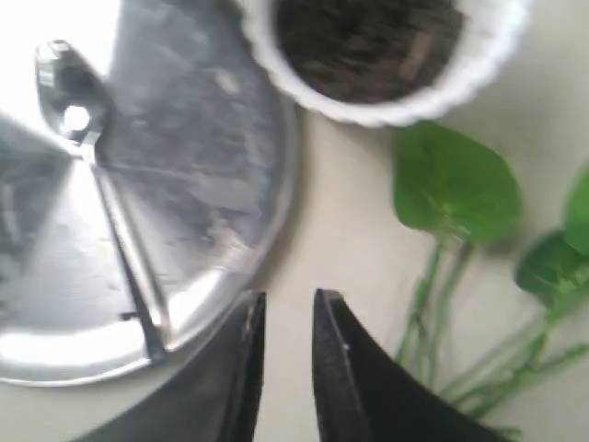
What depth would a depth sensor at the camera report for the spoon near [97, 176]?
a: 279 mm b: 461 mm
a: 279 mm
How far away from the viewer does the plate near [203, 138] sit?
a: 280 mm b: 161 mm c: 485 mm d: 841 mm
a: 280 mm
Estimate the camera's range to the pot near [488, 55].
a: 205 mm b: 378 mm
a: 205 mm
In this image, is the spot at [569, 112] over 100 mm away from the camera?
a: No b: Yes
b: Yes
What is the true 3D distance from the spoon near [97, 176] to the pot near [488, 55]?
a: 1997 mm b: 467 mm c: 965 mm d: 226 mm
d: 226 mm
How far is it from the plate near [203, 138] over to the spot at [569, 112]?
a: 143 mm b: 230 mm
b: 230 mm
